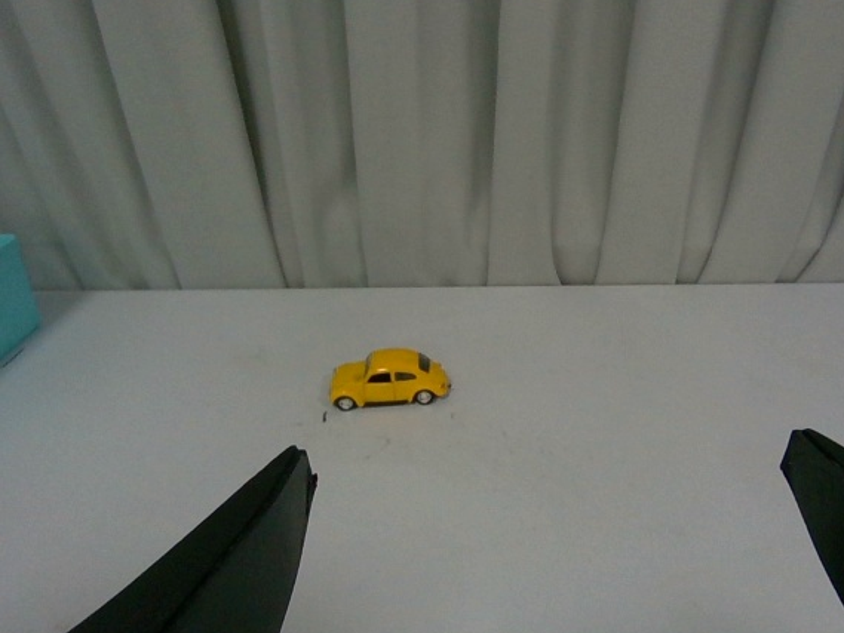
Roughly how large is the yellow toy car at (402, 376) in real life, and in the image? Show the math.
Actual span ≈ 9.7 cm
Edge pixels: (331, 382), (445, 373)
Apparent span = √((445 - 331)² + (382 - 373)²) = 114 px
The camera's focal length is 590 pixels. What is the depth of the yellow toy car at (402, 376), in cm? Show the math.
Distance = focal length · actual span / apparent span = 590 · 9.7 / 114 = 50.2 cm
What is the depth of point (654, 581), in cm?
37.2
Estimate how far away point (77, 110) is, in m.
0.551
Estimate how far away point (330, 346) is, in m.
0.617
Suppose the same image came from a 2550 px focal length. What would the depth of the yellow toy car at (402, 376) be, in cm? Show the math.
Distance = focal length · actual span / apparent span = 2550 · 9.7 / 114 = 217.0 cm
